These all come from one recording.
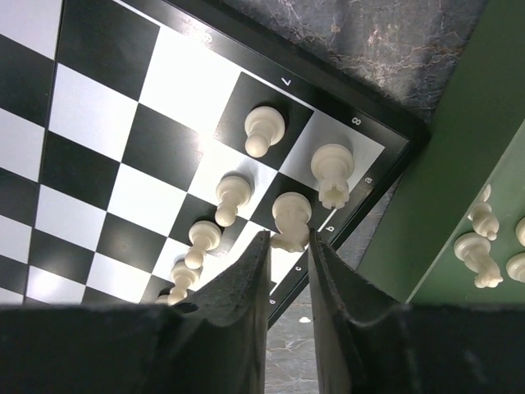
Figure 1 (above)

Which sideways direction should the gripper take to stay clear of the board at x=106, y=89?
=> right
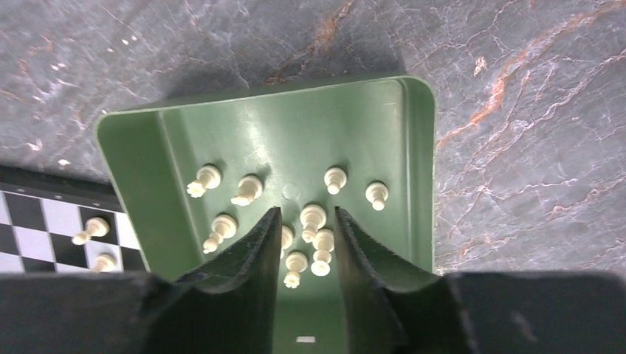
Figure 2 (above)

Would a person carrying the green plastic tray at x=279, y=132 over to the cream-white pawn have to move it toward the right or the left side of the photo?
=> left
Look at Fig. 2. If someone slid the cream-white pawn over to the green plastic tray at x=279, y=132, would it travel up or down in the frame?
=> up
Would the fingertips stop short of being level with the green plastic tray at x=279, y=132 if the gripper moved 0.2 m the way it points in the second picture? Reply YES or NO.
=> NO.
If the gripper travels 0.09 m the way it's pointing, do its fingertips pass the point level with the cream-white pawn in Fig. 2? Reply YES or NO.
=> YES.
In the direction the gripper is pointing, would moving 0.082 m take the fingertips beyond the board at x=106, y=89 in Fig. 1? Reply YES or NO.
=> YES.
